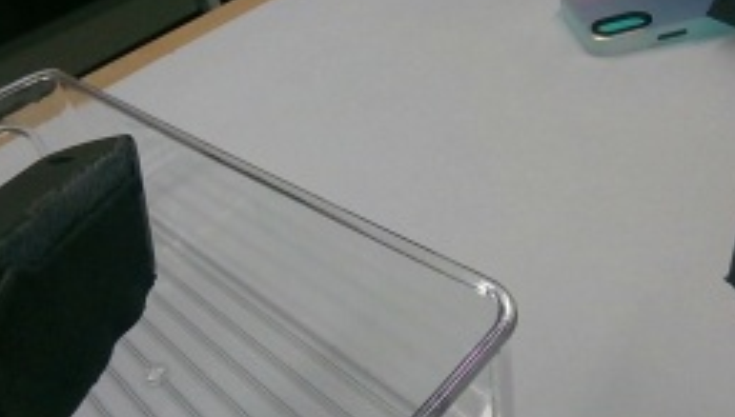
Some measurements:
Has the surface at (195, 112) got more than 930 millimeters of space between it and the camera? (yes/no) No.
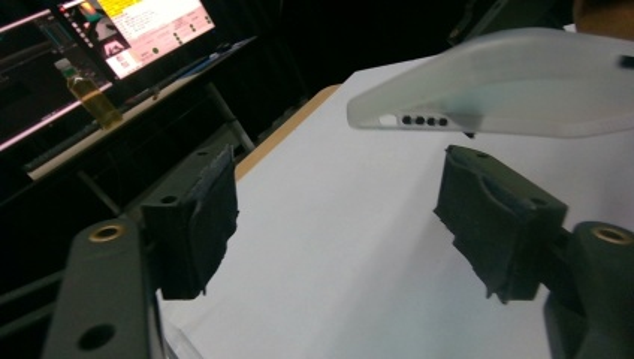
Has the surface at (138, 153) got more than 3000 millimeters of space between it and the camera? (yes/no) No.
